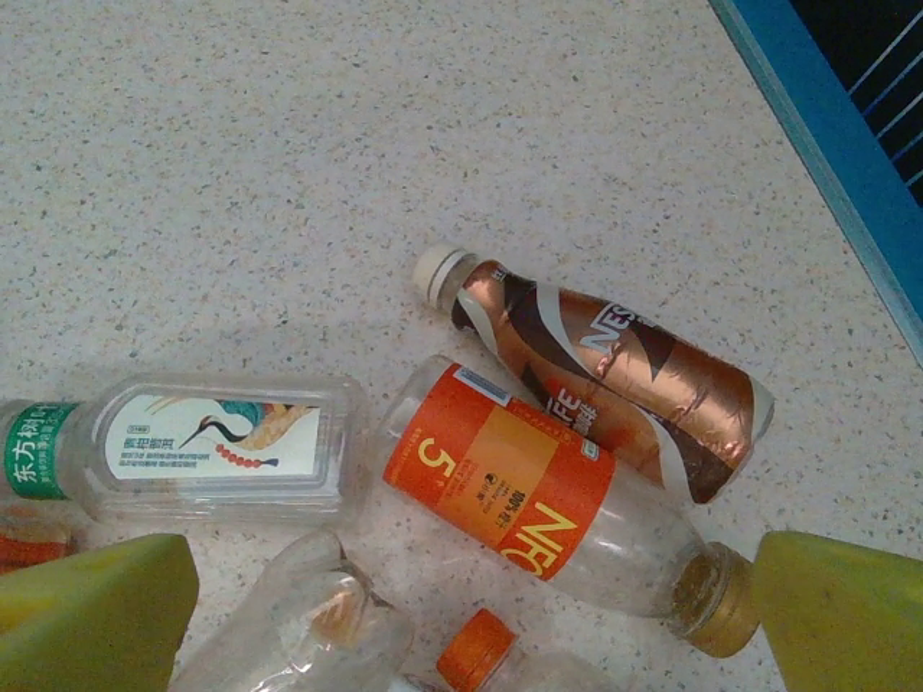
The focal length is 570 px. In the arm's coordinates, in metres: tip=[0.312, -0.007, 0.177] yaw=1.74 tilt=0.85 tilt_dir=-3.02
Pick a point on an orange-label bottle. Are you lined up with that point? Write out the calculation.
Orange-label bottle: at (505, 472)
Where the gripper would land if lowered straight down: (454, 575)
Gap right in the image ≈ 0.018 m
Gap up in the image ≈ 0.034 m
Image right, in the arm's axes = (cos(yaw), sin(yaw)) = (cos(1.74), sin(1.74)) = (-0.168, 0.986)
Image up, in the arm's axes = (-sin(yaw), cos(yaw)) = (-0.986, -0.168)
Move = gap right · image right + gap up · image up = 0.018 · (-0.168, 0.986) + 0.034 · (-0.986, -0.168) = (-0.037, 0.012) m
Goal = tip + move = (0.312, -0.007) + (-0.037, 0.012) = (0.275, 0.005) m
Length of the move = √((-0.037)² + 0.012²) = 0.039 m
Lined up (within 0.02 m)? 0.039 ≥ 0.02, so no
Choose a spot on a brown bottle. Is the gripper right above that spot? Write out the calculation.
Brown bottle: at (681, 414)
Where the gripper would land if lowered straight down: (454, 575)
Gap right in the image ≈ 0.086 m
Gap up in the image ≈ 0.055 m
Image right, in the arm's axes = (cos(yaw), sin(yaw)) = (cos(1.74), sin(1.74)) = (-0.168, 0.986)
Image up, in the arm's axes = (-sin(yaw), cos(yaw)) = (-0.986, -0.168)
Move = gap right · image right + gap up · image up = 0.086 · (-0.168, 0.986) + 0.055 · (-0.986, -0.168) = (-0.069, 0.076) m
Goal = tip + move = (0.312, -0.007) + (-0.069, 0.076) = (0.243, 0.069) m
Length of the move = √((-0.069)² + 0.076²) = 0.103 m
Lined up (within 0.02 m)? 0.103 ≥ 0.02, so no
